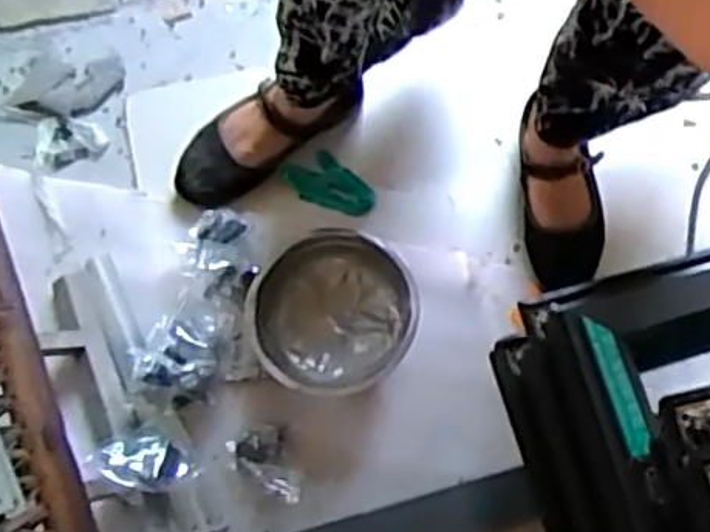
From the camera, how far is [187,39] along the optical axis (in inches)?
45.31

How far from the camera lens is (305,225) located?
1093 mm

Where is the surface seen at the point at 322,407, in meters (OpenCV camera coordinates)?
(-0.036, 0.159, 1.006)

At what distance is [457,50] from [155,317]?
19.87 inches

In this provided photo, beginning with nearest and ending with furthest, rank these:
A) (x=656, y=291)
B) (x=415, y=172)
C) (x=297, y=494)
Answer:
(x=656, y=291)
(x=297, y=494)
(x=415, y=172)

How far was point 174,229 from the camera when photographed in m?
1.084

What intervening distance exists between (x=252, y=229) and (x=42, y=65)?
1.115 ft

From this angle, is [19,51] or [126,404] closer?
[126,404]

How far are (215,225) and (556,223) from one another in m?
0.395

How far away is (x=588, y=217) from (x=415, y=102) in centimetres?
26.4

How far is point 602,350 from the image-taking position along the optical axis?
730mm

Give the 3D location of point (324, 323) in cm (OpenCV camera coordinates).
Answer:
(-3.5, 6.7, 102.7)

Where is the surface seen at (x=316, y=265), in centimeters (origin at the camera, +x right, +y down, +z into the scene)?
(-4.3, 0.0, 103.2)

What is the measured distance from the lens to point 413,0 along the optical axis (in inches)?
38.11

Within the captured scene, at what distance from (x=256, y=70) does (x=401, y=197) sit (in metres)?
0.251

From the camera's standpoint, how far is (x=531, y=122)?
3.361ft

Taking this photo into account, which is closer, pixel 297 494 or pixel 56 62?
pixel 297 494

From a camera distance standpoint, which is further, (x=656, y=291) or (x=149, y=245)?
(x=149, y=245)

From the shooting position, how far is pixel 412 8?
3.208ft

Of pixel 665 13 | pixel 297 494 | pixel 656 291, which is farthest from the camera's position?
pixel 297 494

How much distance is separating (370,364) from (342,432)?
85mm

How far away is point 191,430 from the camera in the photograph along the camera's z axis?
1.002 meters

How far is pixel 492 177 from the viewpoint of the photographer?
3.640 ft
